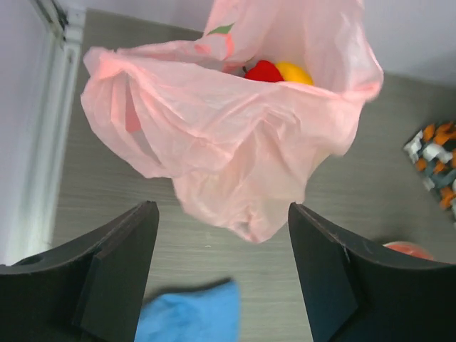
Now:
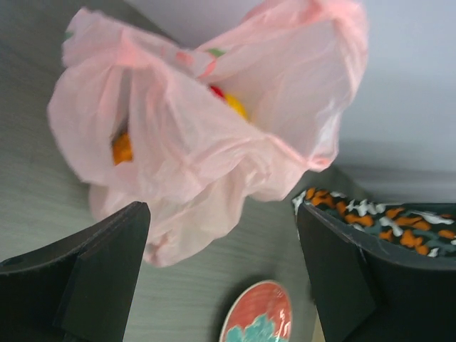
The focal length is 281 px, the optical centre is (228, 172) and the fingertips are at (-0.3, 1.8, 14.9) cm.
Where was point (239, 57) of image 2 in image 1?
[252, 22]
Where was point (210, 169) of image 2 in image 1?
[226, 135]
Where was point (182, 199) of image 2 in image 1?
[212, 170]
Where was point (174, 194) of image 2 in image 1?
[199, 166]
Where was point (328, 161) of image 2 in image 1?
[378, 83]
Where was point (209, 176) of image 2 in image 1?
[229, 142]
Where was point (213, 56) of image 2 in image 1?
[223, 34]
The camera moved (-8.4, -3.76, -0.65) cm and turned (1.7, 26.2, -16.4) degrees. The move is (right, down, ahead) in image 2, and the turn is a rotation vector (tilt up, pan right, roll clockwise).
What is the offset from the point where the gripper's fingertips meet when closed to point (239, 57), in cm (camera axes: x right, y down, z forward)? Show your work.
In image 1: (252, 22)
Lens distortion: small
Without the rotation = (252, 22) rotated by (-1.7, -26.2, 16.4) degrees = (164, 22)
Shift in x = 164 − 239 = -75 px
Pixels from centre = 164 − 228 = -64 px
Depth = (focal length × move right − pixels from centre × move ahead) ÷ shift = (281 × (-8.4) − (-64) × (-0.65)) ÷ (-75) = (-2360.4 − 41.6) ÷ (-75) = -2402 ÷ (-75) = 32.0 cm
Right of the camera = (x − centre x) × depth ÷ focal length = (239 − 228) × 32.0 ÷ 281 = 1.3 cm
Down from the camera = (y − centre y) × depth ÷ focal length = (57 − 172) × 32.0 ÷ 281 = -13.1 cm
Offset = (right, down, depth) − fingertips = (1.3, -13.1, 32.0) − (-0.3, 1.8, 14.9) = (1.6, -14.9, 17.1) cm
Would the fingertips close on that exact spot? no
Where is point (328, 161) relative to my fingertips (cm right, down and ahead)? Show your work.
In image 1: (378, 83)
Lens distortion: small
Without the rotation = (378, 83) rotated by (-1.7, -26.2, 16.4) degrees = (253, 126)
Shift in x = 253 − 328 = -75 px
Pixels from centre = 253 − 228 = 25 px
Depth = (focal length × move right − pixels from centre × move ahead) ÷ shift = (281 × (-8.4) − 25 × (-0.65)) ÷ (-75) = (-2360.4 − (-16.25)) ÷ (-75) = -2344.15 ÷ (-75) = 31.3 cm
Right of the camera = (x − centre x) × depth ÷ focal length = (328 − 228) × 31.3 ÷ 281 = 11.1 cm
Down from the camera = (y − centre y) × depth ÷ focal length = (161 − 172) × 31.3 ÷ 281 = -1.2 cm
Offset = (right, down, depth) − fingertips = (11.1, -1.2, 31.3) − (-0.3, 1.8, 14.9) = (11.4, -3.0, 16.4) cm
Would the fingertips close on that exact spot? no
